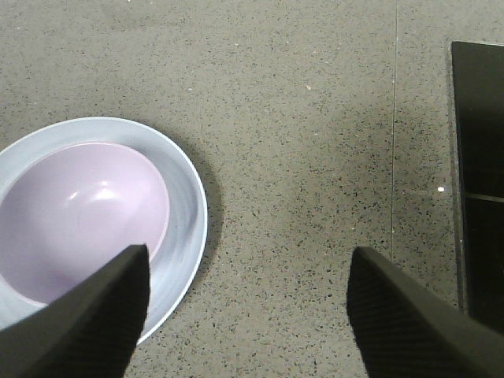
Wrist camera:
**Which horizontal direction must the bowl seen at (x=90, y=200) itself travel to be centred in the picture?
Options: left | right**
right

**Answer right or left: which side of the gripper is the plate seen at (x=174, y=267) on in the image?
Options: right | left**
left

**On screen, must the plate seen at (x=174, y=267) move down or up to reach the bowl seen at (x=90, y=200)?
Options: up | down**
up

